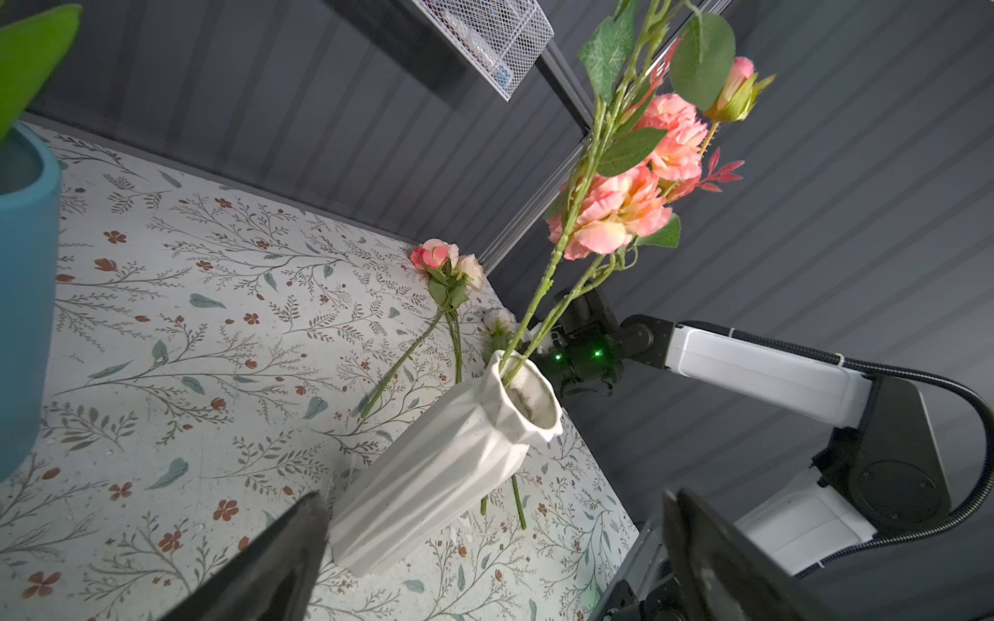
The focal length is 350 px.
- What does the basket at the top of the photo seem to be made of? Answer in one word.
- Metal
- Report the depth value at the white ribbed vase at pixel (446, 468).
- 25.1 cm from the camera.
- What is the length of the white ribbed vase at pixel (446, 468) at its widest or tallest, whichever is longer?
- Probably 24.7 cm.
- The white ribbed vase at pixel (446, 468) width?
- 7.4 cm or so.
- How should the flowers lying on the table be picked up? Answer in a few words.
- Gently, by the stems
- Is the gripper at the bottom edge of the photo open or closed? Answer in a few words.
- It is open
